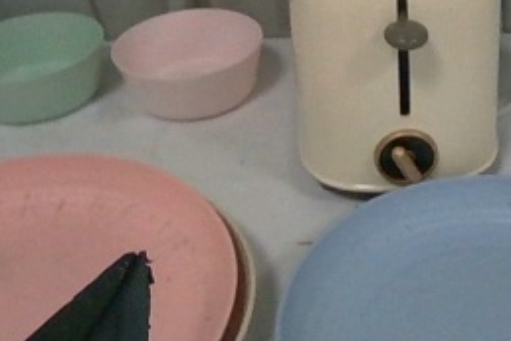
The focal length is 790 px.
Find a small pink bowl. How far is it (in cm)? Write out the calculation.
Location: (173, 86)
Opposite edges: (115, 64), (256, 64)
Size in pixels = 256 - 115 = 141 px
Actual size ≈ 11.0 cm
Depth = focal length * actual size / size in pixels = 790 * 11.0 / 141 = 61.6 cm
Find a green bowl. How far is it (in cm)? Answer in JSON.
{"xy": [14, 90], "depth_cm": 59.8}
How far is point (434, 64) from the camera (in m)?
0.471
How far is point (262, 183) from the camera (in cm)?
55.1
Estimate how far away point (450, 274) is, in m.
0.457
